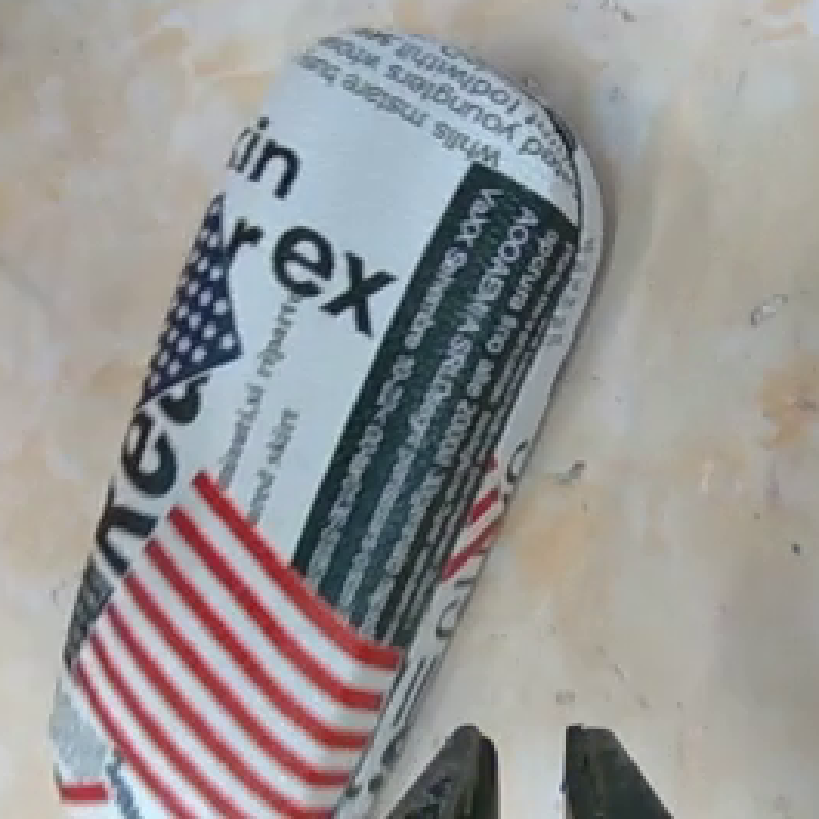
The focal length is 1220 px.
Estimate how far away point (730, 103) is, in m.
0.185
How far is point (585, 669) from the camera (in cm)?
20.4
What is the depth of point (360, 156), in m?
0.177
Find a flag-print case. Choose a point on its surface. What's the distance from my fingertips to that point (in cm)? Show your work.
Where the fingertips would meet: pixel (534, 753), depth ≈ 14.9 cm
Flag-print case: pixel (384, 292), depth ≈ 17.8 cm
Forward = object depth − fingertip depth = 17.8 − 14.9 = 2.9 cm
Right of the fingertips ≈ -2.3 cm
Down from the fingertips ≈ -6.4 cm
Straight-line distance = √(forward² + right² + down²) = √(2.9² + (-2.3)² + (-6.4)²) = 7.4 cm
